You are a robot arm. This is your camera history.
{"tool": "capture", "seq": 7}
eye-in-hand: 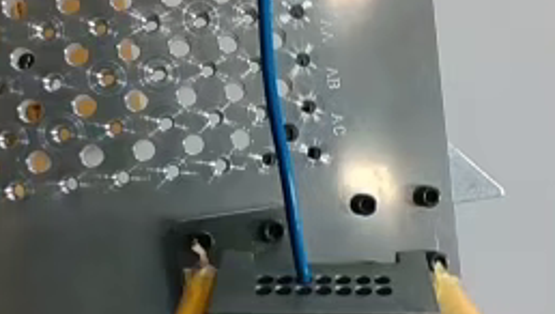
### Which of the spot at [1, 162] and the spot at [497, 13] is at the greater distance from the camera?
the spot at [497, 13]

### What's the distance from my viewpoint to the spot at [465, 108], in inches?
about 12.9 in

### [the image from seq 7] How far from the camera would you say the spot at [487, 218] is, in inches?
about 13.0 in

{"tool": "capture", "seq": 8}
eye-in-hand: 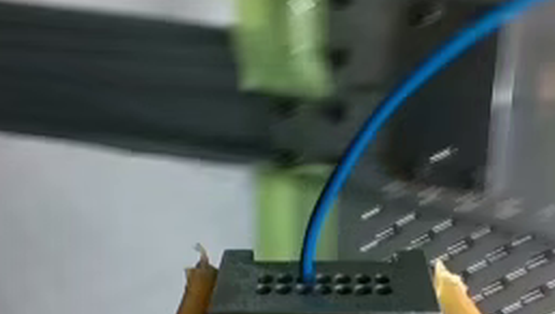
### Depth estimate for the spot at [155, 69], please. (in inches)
about 15.5 in

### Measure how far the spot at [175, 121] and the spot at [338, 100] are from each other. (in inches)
about 4.3 in

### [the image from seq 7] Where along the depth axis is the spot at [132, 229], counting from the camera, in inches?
about 10.5 in

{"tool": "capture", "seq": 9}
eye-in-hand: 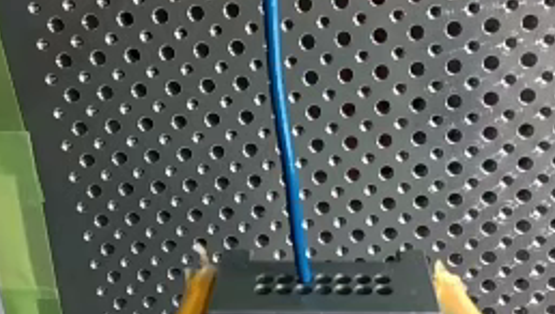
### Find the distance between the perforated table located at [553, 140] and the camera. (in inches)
about 14.5 in

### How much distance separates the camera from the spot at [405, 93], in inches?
about 14.5 in

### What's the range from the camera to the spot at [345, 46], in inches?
about 14.4 in

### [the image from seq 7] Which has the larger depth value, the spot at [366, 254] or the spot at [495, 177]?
the spot at [495, 177]

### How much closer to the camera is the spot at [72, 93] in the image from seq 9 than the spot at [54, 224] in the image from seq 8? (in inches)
2.6 in

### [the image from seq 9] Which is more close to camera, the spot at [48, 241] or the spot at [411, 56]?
the spot at [411, 56]

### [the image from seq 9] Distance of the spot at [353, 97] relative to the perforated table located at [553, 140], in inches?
about 4.7 in

